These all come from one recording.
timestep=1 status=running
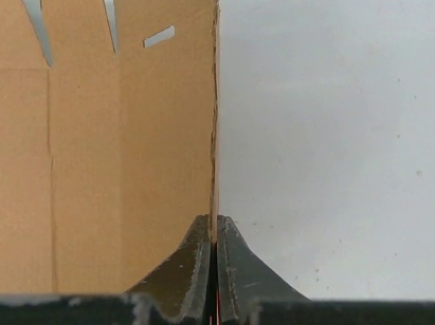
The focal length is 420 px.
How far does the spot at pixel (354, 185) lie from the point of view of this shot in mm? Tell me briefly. Roughly 379 mm.
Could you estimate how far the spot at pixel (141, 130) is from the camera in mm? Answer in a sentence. I'd say 298 mm.
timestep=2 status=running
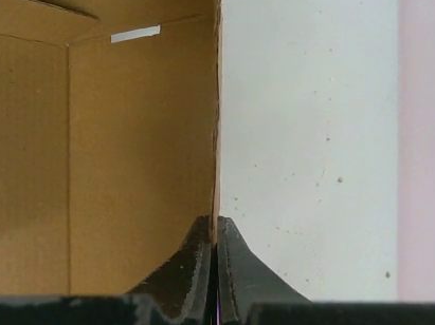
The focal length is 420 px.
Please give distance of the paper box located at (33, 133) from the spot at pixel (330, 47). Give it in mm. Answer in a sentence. That's roughly 313 mm.
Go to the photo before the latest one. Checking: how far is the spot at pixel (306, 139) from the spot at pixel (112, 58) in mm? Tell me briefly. About 176 mm.
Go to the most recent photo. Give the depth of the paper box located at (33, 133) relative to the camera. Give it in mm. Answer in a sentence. That's 226 mm.
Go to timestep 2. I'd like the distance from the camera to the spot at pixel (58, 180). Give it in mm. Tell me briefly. Roughly 238 mm.
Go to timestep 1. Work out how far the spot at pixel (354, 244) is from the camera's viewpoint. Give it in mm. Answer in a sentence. It's 371 mm away.
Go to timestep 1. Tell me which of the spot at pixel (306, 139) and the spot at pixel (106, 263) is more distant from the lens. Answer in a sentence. The spot at pixel (306, 139) is further.
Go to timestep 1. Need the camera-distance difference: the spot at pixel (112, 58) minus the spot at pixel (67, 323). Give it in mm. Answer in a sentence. The spot at pixel (112, 58) is farther by 272 mm.
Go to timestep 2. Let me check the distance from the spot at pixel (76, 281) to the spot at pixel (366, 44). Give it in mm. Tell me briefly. Close to 408 mm.
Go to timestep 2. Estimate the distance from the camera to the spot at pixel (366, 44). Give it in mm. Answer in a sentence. I'd estimate 489 mm.
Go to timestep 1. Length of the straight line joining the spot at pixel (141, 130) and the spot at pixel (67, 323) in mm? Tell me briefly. Straight line: 270 mm.
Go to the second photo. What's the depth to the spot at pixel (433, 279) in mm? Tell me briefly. About 632 mm.
